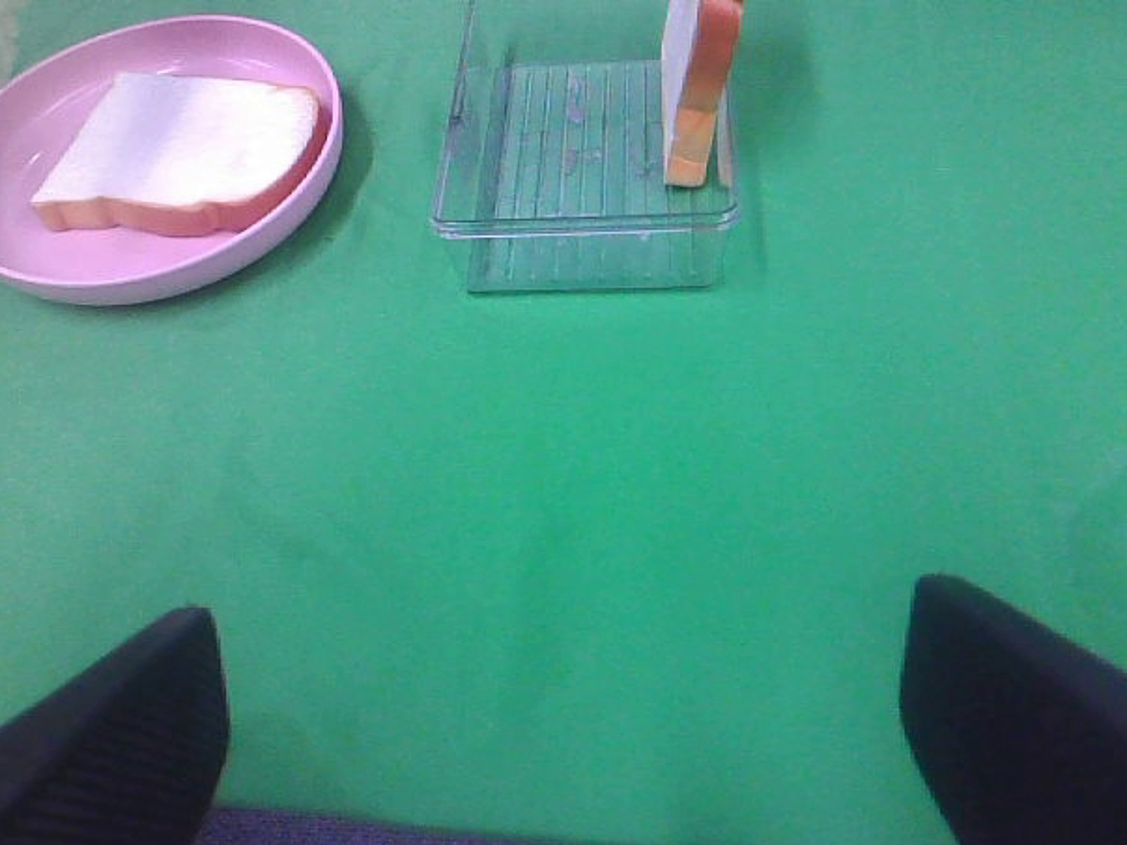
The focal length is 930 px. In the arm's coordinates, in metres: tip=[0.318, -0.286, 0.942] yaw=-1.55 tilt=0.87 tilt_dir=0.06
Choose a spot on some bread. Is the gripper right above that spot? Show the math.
Bread: pixel (178, 157)
Where the gripper would land: (560, 824)
Gap right in the image ~ -0.185 m
Gap up in the image ~ 0.304 m
Image right, in the arm's axes = (cos(yaw), sin(yaw)) = (cos(-1.55), sin(-1.55)) = (0.021, -1.000)
Image up, in the arm's axes = (-sin(yaw), cos(yaw)) = (1.000, 0.021)
Move = gap right * image right + gap up * image up = -0.185 * (0.021, -1.000) + 0.304 * (1.000, 0.021) = (0.300, 0.191) m
Target = tip + move = (0.318, -0.286) + (0.300, 0.191) = (0.618, -0.095) m
Length of the move = sqrt(0.300**2 + 0.191**2) = 0.356 m
Lined up (within 0.02 m)? 0.356 >= 0.02, so no
